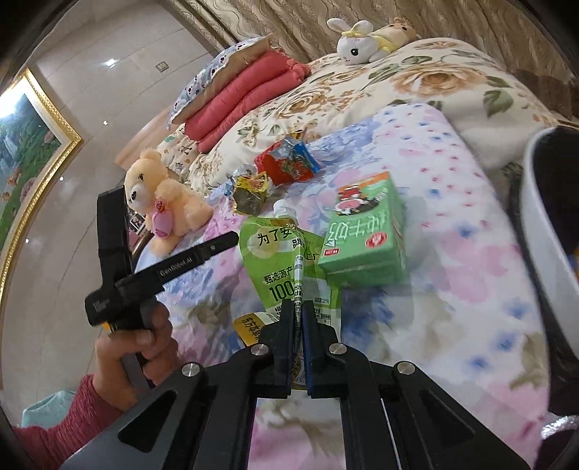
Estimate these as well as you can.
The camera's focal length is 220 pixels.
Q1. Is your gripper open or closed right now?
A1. Closed, or nearly so

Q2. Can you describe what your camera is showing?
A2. A black gripper reaches toward a green pouch beside a green carton on a floral-patterned surface, with small wrappers, plush toys, cushions and a white-rimmed bin around them, and a person's hand in a red sleeve at the left.

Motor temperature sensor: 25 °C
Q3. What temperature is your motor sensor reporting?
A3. 25 °C

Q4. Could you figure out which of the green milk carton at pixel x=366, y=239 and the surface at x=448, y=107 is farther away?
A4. the surface at x=448, y=107

